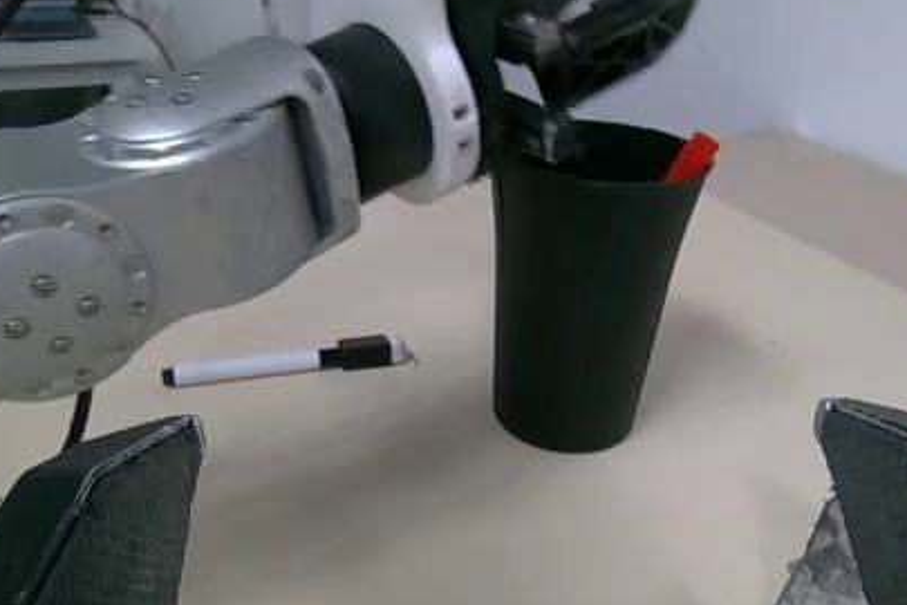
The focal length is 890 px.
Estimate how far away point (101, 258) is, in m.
0.203
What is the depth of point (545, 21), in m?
0.247
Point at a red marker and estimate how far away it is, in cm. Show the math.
Location: (690, 155)
Opposite edges: (672, 180), (713, 139)
Size in the image = sqrt((713 - 672)^2 + (180 - 139)^2) = 58 px
Actual size ≈ 1.9 cm
Distance = focal length * actual size / size in the image = 890 * 1.9 / 58 = 29.2 cm
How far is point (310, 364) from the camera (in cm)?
40.3
